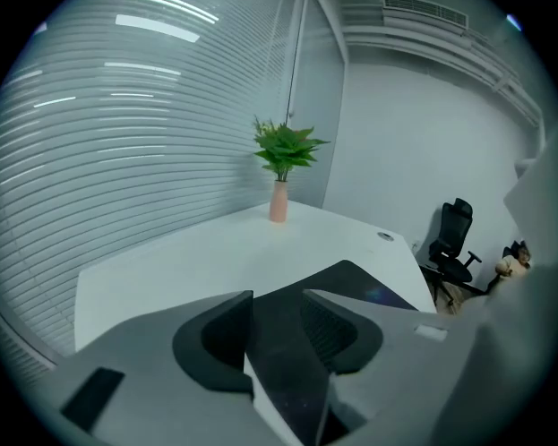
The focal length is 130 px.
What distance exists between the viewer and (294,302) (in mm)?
186

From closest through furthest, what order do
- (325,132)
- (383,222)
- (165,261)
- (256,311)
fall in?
(256,311) < (165,261) < (325,132) < (383,222)

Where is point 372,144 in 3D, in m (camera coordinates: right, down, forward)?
(1.102, -0.930, 1.273)

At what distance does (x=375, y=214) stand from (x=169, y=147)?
199.3 centimetres

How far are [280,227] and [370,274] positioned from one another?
0.887ft

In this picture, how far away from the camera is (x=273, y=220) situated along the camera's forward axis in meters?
0.432

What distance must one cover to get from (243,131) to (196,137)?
0.176 meters

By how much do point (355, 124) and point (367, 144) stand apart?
283 millimetres

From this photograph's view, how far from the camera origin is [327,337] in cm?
6.5

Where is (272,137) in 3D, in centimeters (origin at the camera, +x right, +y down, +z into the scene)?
(-1.7, -21.9, 31.0)

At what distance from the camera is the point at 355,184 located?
151.5cm

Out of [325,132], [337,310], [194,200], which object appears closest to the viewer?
[337,310]

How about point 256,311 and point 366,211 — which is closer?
point 256,311

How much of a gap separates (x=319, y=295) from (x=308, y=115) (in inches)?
38.34

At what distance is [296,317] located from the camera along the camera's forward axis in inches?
6.46

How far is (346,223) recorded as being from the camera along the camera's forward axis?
50.9 centimetres

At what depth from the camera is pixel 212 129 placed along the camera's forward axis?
0.323 meters

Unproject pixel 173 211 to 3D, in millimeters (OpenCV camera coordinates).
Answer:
(-285, -29, 312)

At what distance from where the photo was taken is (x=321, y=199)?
1.545 m

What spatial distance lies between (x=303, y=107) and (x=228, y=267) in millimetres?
881

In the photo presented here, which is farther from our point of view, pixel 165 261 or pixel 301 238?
pixel 301 238

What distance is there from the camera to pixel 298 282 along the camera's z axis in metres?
0.222

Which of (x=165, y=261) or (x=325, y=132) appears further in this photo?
(x=325, y=132)
